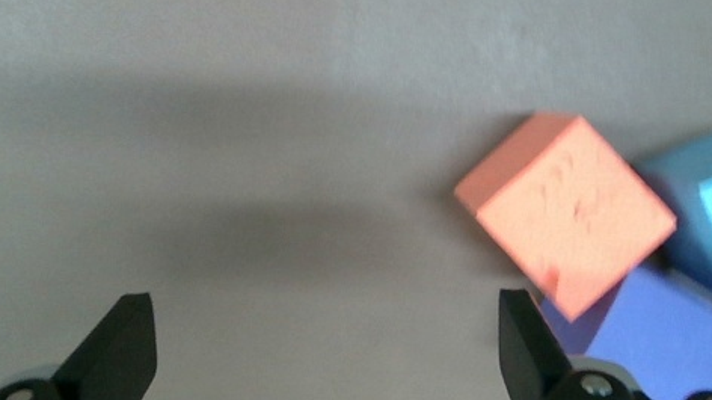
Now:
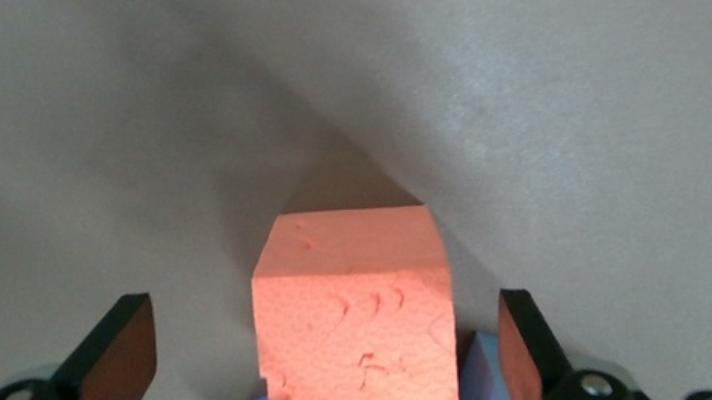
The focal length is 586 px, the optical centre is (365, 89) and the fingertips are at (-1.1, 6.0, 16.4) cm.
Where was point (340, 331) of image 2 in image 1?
[549, 208]
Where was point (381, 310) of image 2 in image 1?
[563, 176]
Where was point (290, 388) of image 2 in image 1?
[549, 265]
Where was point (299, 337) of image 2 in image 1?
[529, 230]
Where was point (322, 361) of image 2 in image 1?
[553, 235]
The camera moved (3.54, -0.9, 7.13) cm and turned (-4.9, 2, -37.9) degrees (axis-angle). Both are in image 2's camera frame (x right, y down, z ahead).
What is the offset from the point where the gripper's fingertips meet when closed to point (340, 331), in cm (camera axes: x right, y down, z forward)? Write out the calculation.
In image 1: (549, 208)
Lens distortion: small
Corrected for the turn = (549, 208) rotated by (4.9, -2, 37.9) degrees = (432, 238)
Shift in y = 238 - 331 = -93 px
Pixels from centre = 238 - 89 = 149 px
Depth = (focal length × move down - pixels from centre × move ahead) / shift = (586 × (-0.9) - 149 × 7.13) / (-93) = (-527.4 - 1062.37) / (-93) = -1589.77 / (-93) = 17.1 cm
Right of the camera = (x - centre x) × depth / focal length = (340 - 365) × 17.1 / 586 = -0.7 cm
Down from the camera = (y - centre y) × depth / focal length = (331 - 89) × 17.1 / 586 = 7.1 cm
Offset = (right, down, depth) - fingertips = (-0.7, 7.1, 17.1) - (-1.1, 6.0, 16.4) = (0.4, 1.1, 0.7) cm
Between the fingers? maybe
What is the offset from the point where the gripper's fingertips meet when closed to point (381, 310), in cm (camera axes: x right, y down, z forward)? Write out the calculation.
In image 1: (563, 176)
Lens distortion: small
Corrected for the turn = (563, 176) rotated by (4.9, -2, 37.9) degrees = (462, 222)
Shift in y = 222 - 310 = -88 px
Pixels from centre = 222 - 89 = 133 px
Depth = (focal length × move down - pixels from centre × move ahead) / shift = (586 × (-0.9) - 133 × 7.13) / (-88) = (-527.4 - 948.29) / (-88) = -1475.69 / (-88) = 16.8 cm
Right of the camera = (x - centre x) × depth / focal length = (381 - 365) × 16.8 / 586 = 0.5 cm
Down from the camera = (y - centre y) × depth / focal length = (310 - 89) × 16.8 / 586 = 6.3 cm
Offset = (right, down, depth) - fingertips = (0.5, 6.3, 16.8) - (-1.1, 6.0, 16.4) = (1.6, 0.3, 0.4) cm
Between the fingers? yes
